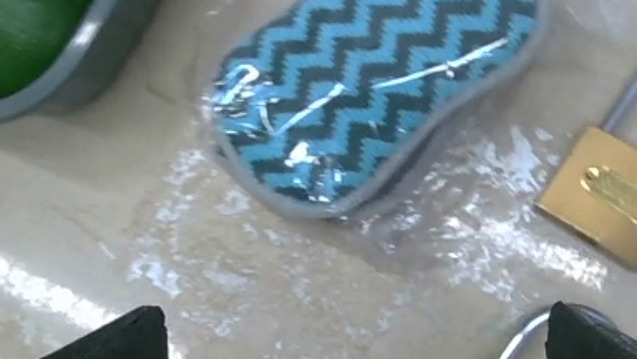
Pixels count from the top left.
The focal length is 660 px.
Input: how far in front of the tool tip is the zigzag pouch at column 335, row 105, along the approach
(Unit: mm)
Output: 129 mm.
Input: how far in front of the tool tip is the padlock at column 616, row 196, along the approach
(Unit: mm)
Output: 119 mm.
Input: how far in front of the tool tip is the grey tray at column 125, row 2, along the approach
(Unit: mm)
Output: 181 mm.
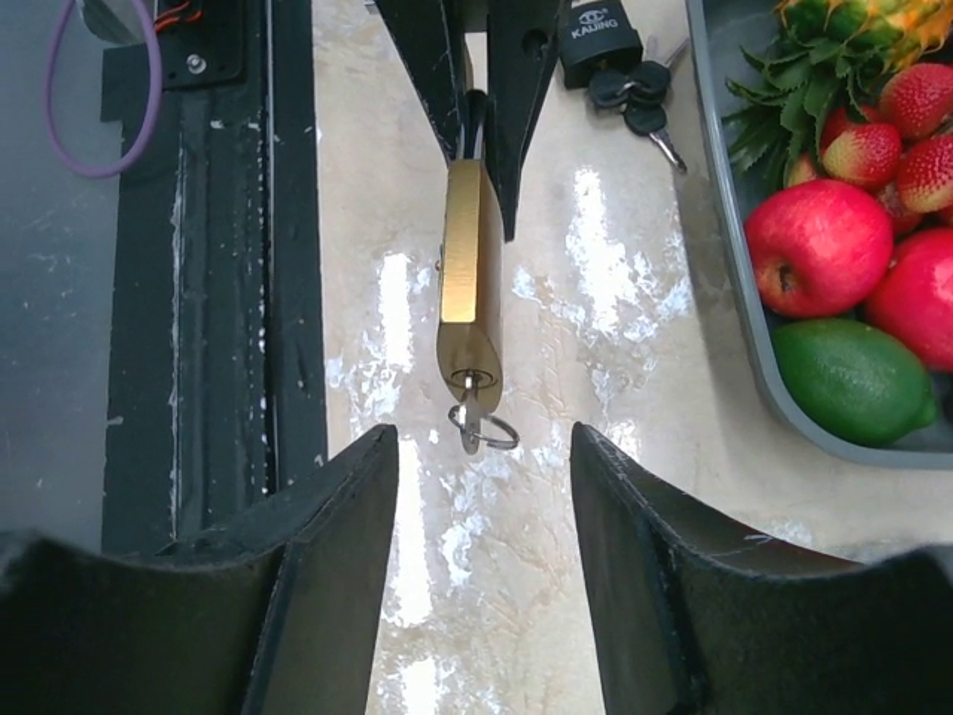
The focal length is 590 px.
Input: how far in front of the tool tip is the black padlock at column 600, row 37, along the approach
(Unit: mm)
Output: 343 mm.
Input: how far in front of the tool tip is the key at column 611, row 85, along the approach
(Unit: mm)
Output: 321 mm.
